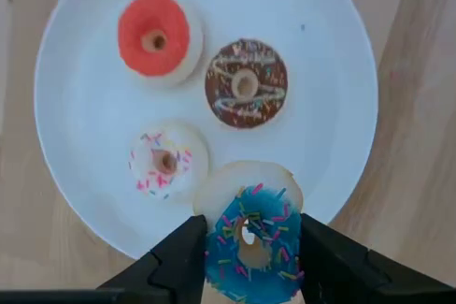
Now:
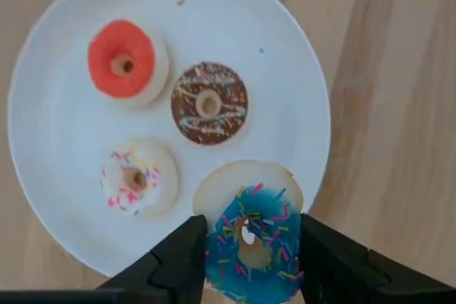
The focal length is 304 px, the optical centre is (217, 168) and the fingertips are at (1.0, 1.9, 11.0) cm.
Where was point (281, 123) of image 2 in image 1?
[322, 107]
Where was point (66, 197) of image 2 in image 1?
[94, 179]
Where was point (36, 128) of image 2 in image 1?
[63, 107]
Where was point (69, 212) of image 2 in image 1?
[97, 194]
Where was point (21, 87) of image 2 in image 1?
[47, 63]
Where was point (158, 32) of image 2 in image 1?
[192, 5]
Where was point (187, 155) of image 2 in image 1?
[221, 138]
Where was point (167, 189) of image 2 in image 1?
[198, 173]
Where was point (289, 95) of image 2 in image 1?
[332, 77]
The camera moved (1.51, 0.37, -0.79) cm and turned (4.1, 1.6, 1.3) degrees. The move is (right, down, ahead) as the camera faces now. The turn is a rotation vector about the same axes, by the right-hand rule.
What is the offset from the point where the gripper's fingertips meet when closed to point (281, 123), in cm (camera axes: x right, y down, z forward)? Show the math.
Match in image 1: (322, 107)
Lens distortion: small
Without the rotation = (322, 107) rotated by (-4.1, -1.6, -1.3) degrees = (310, 128)
Shift in x = 310 - 281 = 29 px
Pixels from centre = 310 - 217 = 93 px
Depth = (focal length * move right - pixels from centre * move ahead) / shift = (304 * 1.51 - 93 * (-0.79)) / 29 = (459.04 - (-73.47)) / 29 = 532.51 / 29 = 18.4 cm
Right of the camera = (x - centre x) * depth / focal length = (281 - 217) * 18.4 / 304 = 3.9 cm
Down from the camera = (y - centre y) * depth / focal length = (123 - 168) * 18.4 / 304 = -2.7 cm
From the fingertips = (right, down, depth) - fingertips = (3.9, -2.7, 18.4) - (1.0, 1.9, 11.0) = (2.9, -4.6, 7.4) cm
Would the fingertips close on that exact spot? no
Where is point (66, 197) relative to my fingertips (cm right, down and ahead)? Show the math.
Match in image 1: (94, 179)
Lens distortion: small
Without the rotation = (94, 179) rotated by (-4.1, -1.6, -1.3) degrees = (84, 204)
Shift in x = 84 - 66 = 18 px
Pixels from centre = 84 - 217 = -133 px
Depth = (focal length * move right - pixels from centre * move ahead) / shift = (304 * 1.51 - (-133) * (-0.79)) / 18 = (459.04 - 105.07) / 18 = 353.97 / 18 = 19.7 cm
Right of the camera = (x - centre x) * depth / focal length = (66 - 217) * 19.7 / 304 = -9.8 cm
Down from the camera = (y - centre y) * depth / focal length = (197 - 168) * 19.7 / 304 = 1.9 cm
From the fingertips = (right, down, depth) - fingertips = (-9.8, 1.9, 19.7) - (1.0, 1.9, 11.0) = (-10.8, 0.0, 8.7) cm
Would the fingertips close on that exact spot? no
